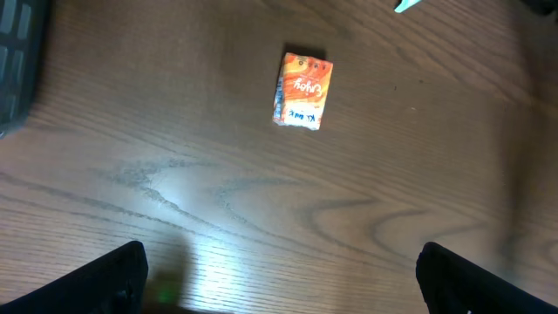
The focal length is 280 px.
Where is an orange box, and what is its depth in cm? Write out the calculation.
Position in the image: (305, 75)
Endpoints: (295, 125), (308, 56)
Size in the image = sqrt((308 - 295)^2 + (125 - 56)^2) = 70 px
Actual size ≈ 7.3 cm
Depth = focal length * actual size / size in the image = 280 * 7.3 / 70 = 29.2 cm
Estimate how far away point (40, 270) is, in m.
0.303
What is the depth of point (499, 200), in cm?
42.6
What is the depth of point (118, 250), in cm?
8.3
